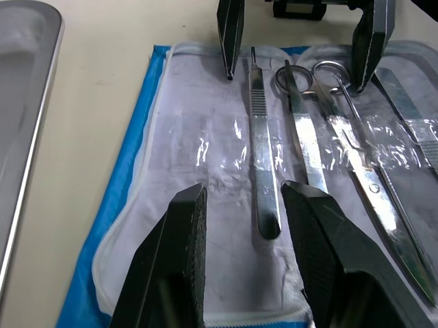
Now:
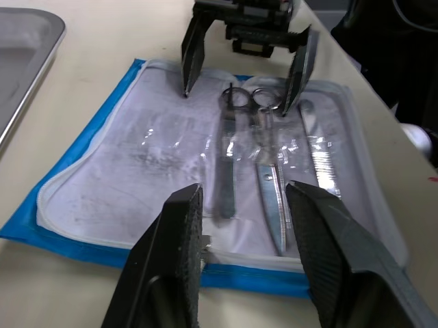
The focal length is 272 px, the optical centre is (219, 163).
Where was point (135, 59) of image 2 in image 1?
[155, 46]
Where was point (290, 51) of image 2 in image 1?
[350, 8]
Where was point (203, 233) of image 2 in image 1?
hidden
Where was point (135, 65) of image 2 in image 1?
[158, 54]
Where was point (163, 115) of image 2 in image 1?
[213, 118]
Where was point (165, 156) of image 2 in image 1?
[230, 176]
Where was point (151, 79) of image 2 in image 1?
[183, 70]
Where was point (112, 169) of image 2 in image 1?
hidden
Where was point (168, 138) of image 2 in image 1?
[229, 150]
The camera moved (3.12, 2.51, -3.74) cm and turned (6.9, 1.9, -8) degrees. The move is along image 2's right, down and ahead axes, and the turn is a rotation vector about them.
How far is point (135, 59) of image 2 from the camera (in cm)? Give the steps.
Same point in image 1: (155, 46)
Lens distortion: small
Corrected for the turn = (155, 46) rotated by (-6.9, -1.9, 8) degrees = (163, 74)
Shift in x = 163 - 135 = 28 px
Pixels from centre = 163 - 219 = -56 px
Depth = (focal length * move right - pixels from centre * move ahead) / shift = (272 * 3.12 - (-56) * (-3.74)) / 28 = (848.64 - 209.44) / 28 = 639.2 / 28 = 22.8 cm
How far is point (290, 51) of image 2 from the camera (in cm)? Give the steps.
Same point in image 1: (350, 8)
Lens distortion: small
Corrected for the turn = (350, 8) rotated by (-6.9, -1.9, 8) degrees = (349, 68)
Shift in x = 349 - 290 = 59 px
Pixels from centre = 349 - 219 = 130 px
Depth = (focal length * move right - pixels from centre * move ahead) / shift = (272 * 3.12 - 130 * (-3.74)) / 59 = (848.64 - (-486.2)) / 59 = 1334.84 / 59 = 22.6 cm
